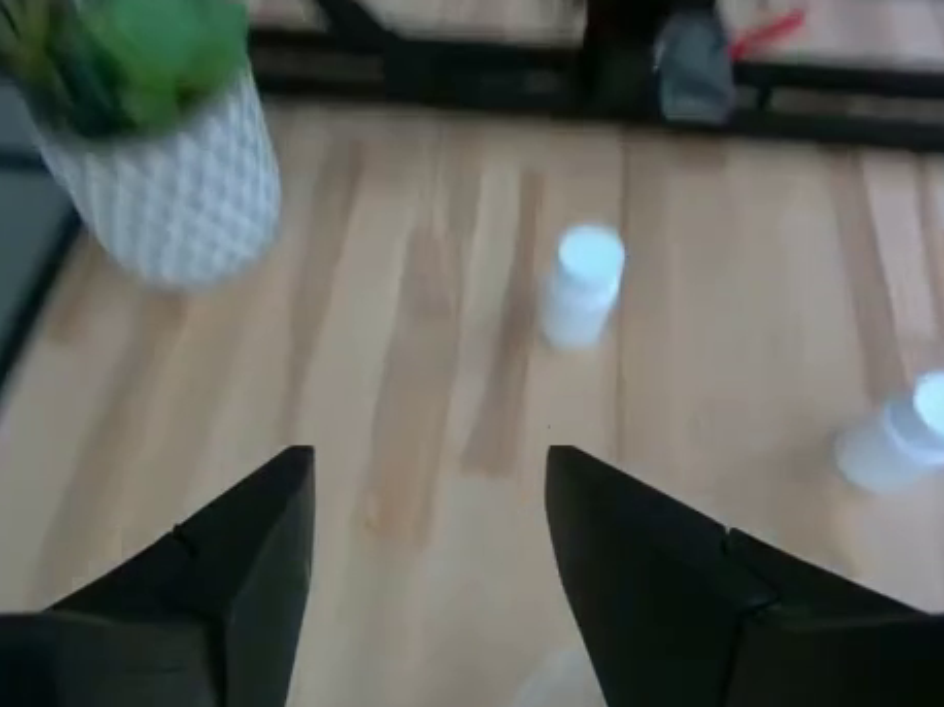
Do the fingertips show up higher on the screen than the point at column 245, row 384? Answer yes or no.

No

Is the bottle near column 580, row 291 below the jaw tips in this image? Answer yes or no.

No

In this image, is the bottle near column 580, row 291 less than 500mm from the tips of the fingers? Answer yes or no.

Yes

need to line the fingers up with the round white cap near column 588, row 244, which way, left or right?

Right

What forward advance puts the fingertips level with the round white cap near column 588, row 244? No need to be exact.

Approx. 11in

